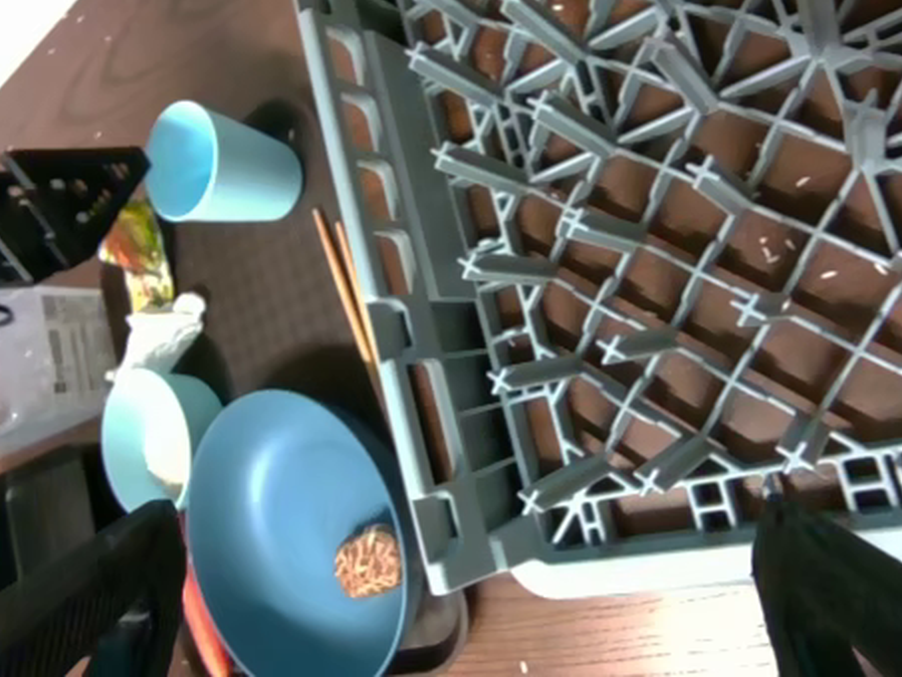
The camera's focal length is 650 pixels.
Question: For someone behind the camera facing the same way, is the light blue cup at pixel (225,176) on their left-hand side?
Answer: yes

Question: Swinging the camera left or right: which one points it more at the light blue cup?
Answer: left

